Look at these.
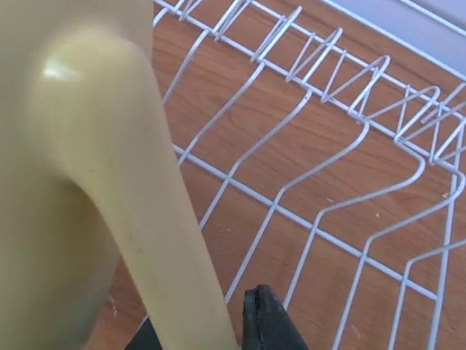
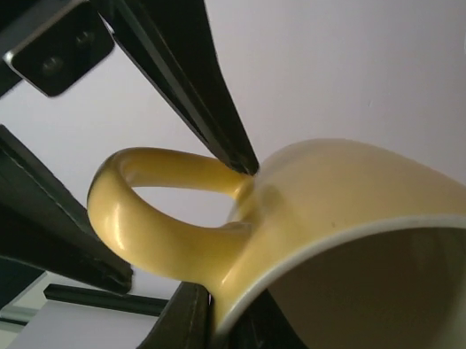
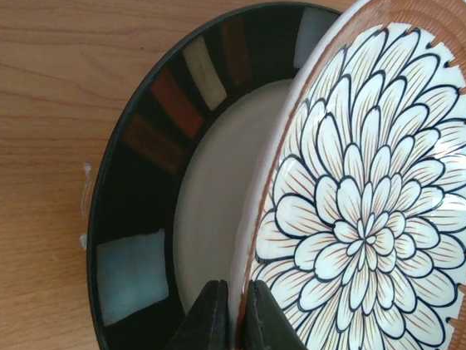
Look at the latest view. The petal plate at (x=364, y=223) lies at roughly 160 mm from the camera.
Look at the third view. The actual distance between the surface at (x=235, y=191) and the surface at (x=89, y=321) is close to 91 mm.
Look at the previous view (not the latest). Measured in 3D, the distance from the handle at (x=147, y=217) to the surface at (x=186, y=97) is 30 mm.
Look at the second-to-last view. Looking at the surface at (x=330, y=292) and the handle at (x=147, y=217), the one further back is the surface at (x=330, y=292).
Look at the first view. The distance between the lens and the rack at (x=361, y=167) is 329 mm.
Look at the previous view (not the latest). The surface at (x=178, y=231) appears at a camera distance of 73 mm.
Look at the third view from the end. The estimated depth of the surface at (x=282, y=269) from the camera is 263 mm.
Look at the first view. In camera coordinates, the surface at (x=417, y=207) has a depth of 323 mm.
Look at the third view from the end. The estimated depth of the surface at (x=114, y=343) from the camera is 212 mm.
